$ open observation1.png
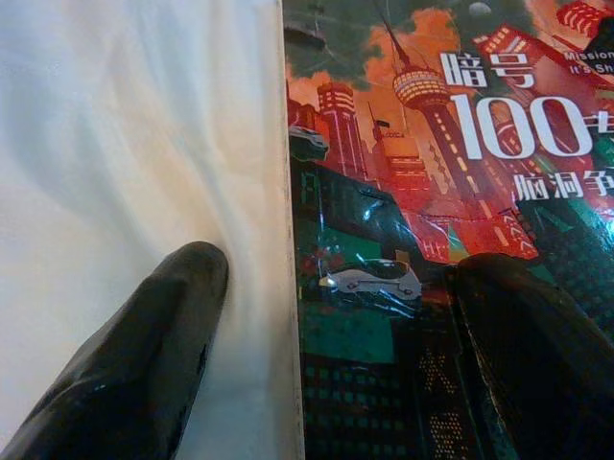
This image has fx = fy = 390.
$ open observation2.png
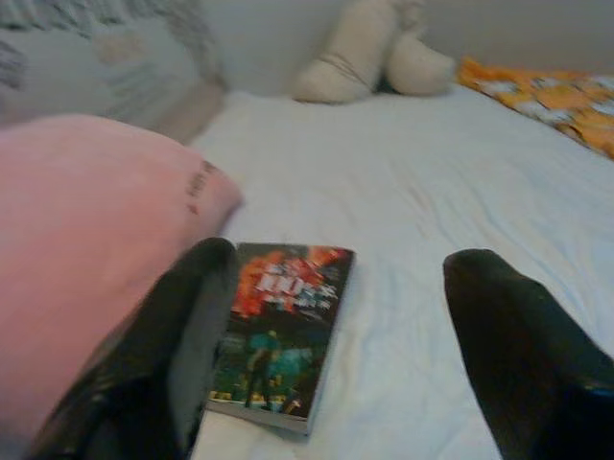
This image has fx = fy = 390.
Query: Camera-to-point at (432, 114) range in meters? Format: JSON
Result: {"result_m": 0.969}
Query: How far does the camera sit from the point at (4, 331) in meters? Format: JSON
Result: {"result_m": 0.235}
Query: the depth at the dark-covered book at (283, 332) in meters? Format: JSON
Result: {"result_m": 0.344}
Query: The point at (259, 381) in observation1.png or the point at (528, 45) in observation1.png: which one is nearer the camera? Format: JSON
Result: {"result": "point at (259, 381) in observation1.png"}
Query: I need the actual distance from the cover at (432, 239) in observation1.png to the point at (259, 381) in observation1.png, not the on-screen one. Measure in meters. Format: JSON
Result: {"result_m": 0.058}
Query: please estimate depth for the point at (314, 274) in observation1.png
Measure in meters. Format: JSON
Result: {"result_m": 0.102}
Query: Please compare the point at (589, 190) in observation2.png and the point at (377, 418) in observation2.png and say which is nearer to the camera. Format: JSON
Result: {"result": "point at (377, 418) in observation2.png"}
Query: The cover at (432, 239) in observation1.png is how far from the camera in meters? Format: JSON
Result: {"result_m": 0.107}
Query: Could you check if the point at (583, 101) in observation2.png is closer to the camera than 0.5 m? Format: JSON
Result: {"result": false}
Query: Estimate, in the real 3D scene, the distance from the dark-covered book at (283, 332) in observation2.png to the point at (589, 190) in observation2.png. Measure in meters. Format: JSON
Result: {"result_m": 0.524}
